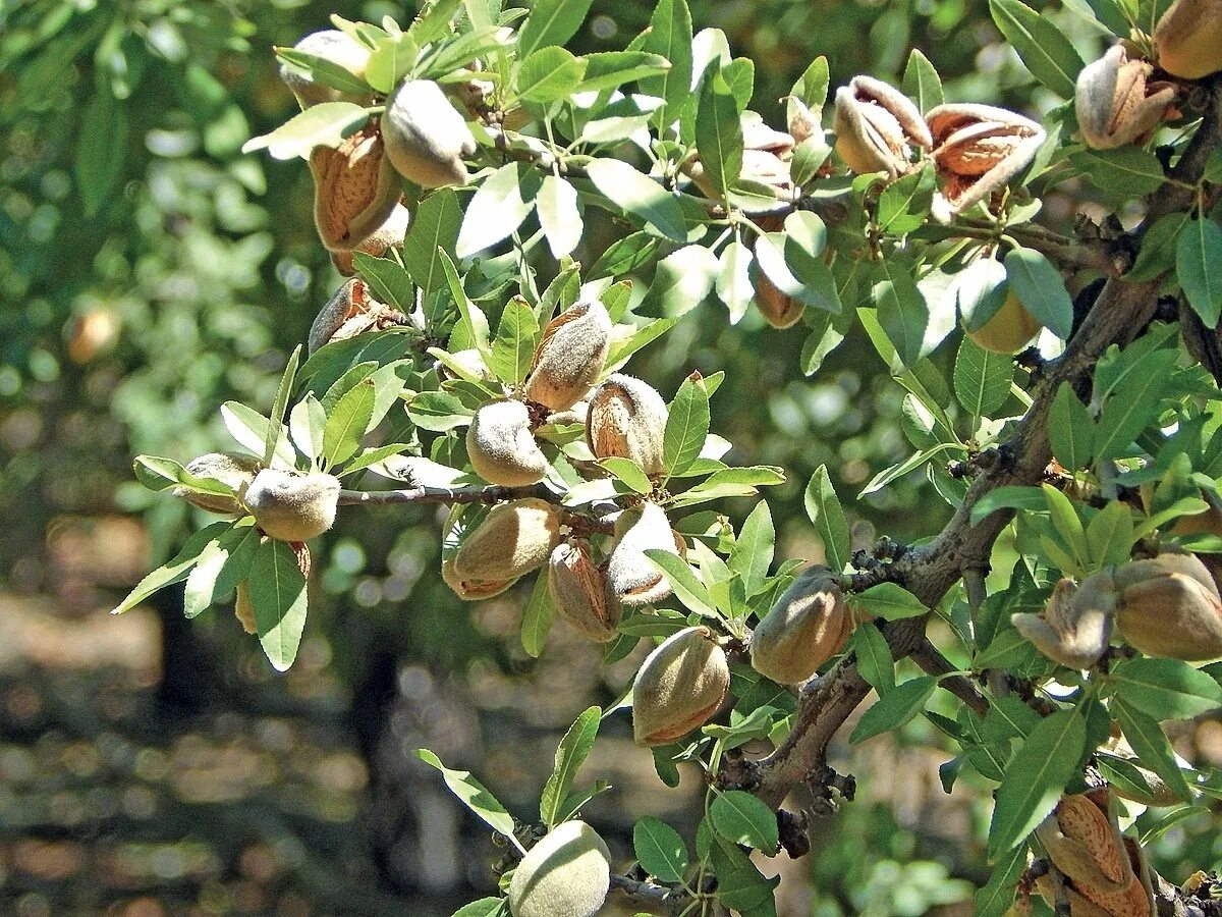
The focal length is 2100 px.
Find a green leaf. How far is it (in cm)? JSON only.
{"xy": [1035, 778], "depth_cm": 67.4}
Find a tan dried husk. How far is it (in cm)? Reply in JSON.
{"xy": [352, 190], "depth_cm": 72.8}
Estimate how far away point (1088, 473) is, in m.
0.71
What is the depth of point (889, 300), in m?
0.72
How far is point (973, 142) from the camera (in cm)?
72.0
